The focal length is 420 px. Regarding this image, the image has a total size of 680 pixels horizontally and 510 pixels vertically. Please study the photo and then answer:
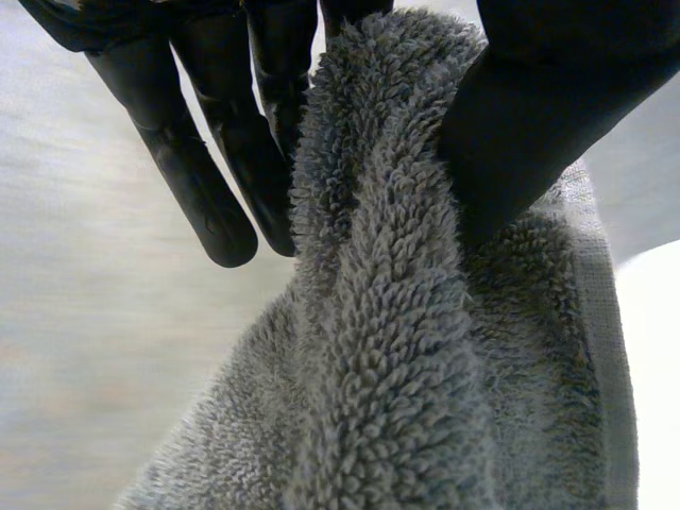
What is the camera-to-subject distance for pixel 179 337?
61.0cm

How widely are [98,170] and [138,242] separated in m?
0.14

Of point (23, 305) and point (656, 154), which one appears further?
point (656, 154)

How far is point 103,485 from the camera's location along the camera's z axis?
21.19 inches

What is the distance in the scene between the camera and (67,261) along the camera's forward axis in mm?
601

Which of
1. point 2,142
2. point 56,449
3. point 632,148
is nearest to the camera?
point 56,449

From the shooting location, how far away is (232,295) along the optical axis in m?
0.65

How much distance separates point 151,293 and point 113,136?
27.0cm

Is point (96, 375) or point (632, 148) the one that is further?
point (632, 148)

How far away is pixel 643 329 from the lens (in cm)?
58.0

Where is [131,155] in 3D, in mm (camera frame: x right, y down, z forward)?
(-338, -166, 668)

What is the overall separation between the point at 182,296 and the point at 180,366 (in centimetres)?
10.1

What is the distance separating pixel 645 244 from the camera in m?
0.89

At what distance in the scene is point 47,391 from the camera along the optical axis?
0.55 metres

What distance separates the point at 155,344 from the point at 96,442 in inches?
5.61

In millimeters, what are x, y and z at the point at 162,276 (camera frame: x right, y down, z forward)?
(-270, 28, 628)

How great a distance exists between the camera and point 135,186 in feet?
2.15

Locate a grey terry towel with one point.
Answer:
(392, 351)
